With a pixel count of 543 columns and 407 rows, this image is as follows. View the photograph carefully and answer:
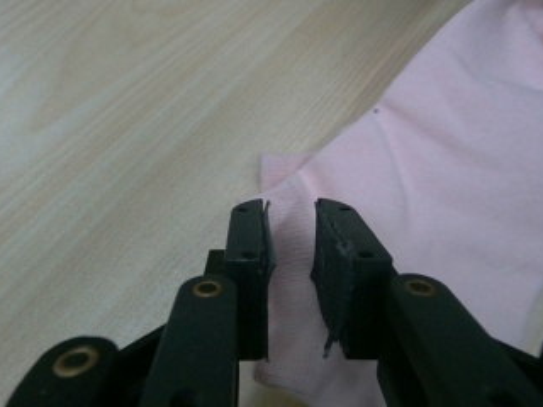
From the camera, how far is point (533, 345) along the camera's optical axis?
0.096m

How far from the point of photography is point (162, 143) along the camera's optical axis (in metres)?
0.145

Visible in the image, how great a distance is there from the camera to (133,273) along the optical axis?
125 mm

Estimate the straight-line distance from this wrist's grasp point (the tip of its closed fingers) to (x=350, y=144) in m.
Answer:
0.037

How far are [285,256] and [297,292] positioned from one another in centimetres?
1.1

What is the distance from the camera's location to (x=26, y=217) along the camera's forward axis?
0.437ft

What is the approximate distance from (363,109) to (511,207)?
66 millimetres

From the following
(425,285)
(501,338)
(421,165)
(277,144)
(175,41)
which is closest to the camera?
(425,285)

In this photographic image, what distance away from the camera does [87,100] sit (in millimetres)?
154

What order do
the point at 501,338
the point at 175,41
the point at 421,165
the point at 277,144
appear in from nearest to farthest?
1. the point at 501,338
2. the point at 421,165
3. the point at 277,144
4. the point at 175,41

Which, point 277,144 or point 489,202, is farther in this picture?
point 277,144

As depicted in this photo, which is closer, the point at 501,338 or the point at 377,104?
the point at 501,338

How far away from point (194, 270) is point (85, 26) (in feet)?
0.428

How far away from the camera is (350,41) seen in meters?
0.164

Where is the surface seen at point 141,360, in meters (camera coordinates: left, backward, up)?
(0.023, -0.063, -0.027)

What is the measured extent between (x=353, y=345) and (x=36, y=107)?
0.511 feet

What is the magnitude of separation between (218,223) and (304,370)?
0.061m

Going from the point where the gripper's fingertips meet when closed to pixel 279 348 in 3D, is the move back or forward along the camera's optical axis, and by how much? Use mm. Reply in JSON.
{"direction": "back", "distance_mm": 21}

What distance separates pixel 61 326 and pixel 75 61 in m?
0.114

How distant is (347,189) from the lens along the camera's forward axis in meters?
0.116

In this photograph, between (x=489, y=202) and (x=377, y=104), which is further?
(x=377, y=104)

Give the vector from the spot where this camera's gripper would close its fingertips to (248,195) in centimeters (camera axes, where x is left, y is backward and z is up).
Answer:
(1.5, -2.2, 1.0)

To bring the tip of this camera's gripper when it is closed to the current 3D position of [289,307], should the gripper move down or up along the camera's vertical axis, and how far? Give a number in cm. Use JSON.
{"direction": "down", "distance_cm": 2.0}

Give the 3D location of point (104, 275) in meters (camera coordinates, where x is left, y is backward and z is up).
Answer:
(0.058, -0.125, -0.025)

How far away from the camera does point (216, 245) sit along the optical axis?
129 mm

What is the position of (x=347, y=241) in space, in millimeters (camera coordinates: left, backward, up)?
(-16, -79, -8)

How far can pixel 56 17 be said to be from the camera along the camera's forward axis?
6.79 inches
